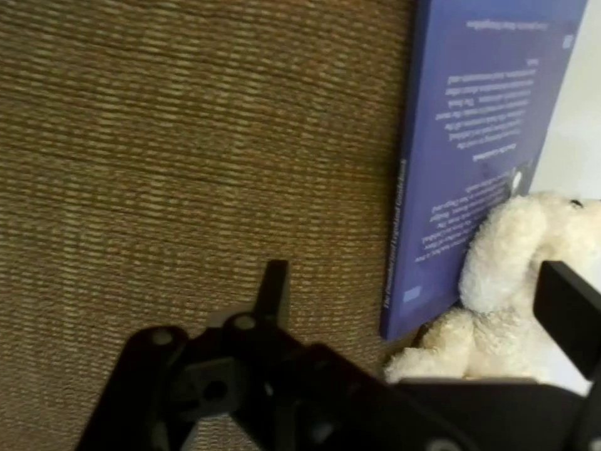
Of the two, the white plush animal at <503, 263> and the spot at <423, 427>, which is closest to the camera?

The spot at <423, 427>.

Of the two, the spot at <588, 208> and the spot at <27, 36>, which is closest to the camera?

The spot at <27, 36>.

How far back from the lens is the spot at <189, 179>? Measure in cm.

21.9 centimetres.

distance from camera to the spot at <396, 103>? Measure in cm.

21.6 centimetres.

